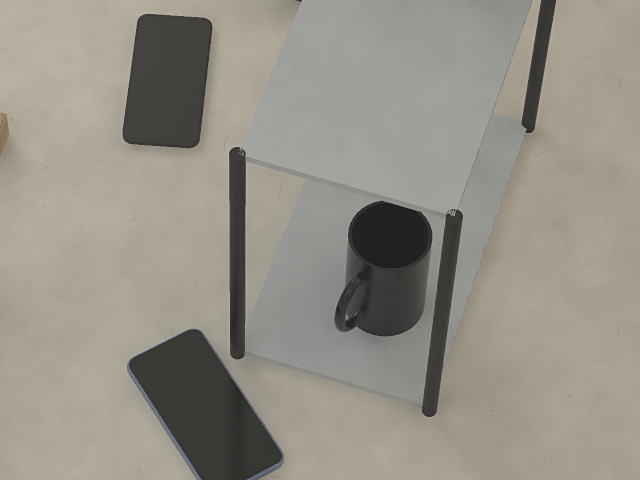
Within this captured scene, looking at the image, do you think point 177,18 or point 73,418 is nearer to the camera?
point 73,418

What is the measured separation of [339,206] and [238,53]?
0.676 ft

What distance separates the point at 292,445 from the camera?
2.28 m

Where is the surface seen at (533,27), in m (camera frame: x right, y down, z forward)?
(0.210, -0.209, 2.541)

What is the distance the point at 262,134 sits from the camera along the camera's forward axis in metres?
2.08

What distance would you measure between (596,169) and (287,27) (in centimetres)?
33.7

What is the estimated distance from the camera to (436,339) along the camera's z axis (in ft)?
7.18

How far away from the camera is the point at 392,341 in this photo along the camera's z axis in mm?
2336

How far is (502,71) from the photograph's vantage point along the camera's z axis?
2.12 meters

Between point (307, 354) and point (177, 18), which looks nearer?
point (307, 354)

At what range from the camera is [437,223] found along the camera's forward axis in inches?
94.70

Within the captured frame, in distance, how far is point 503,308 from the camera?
236.6cm

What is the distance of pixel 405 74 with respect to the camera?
83.13 inches

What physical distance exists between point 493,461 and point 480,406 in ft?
0.18

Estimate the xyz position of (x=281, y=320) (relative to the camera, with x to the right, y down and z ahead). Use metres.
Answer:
(-0.035, 0.073, 2.344)

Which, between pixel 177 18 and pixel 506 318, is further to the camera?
pixel 177 18

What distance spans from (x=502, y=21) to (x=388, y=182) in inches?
7.46

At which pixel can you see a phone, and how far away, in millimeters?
(204,410), 2291 millimeters
